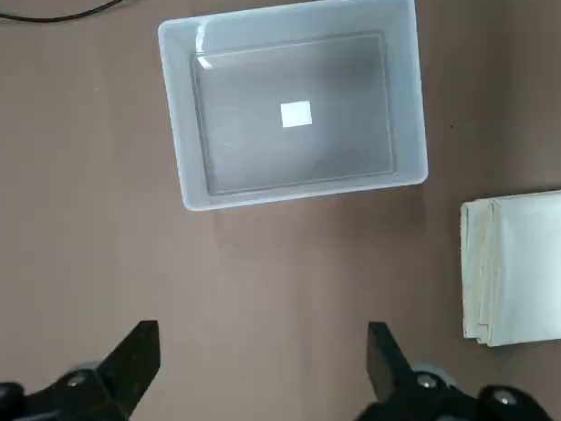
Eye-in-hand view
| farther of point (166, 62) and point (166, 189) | point (166, 189) |
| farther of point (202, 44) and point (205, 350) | point (205, 350) |
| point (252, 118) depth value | 55.5 centimetres |
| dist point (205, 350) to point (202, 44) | 48.2 centimetres |
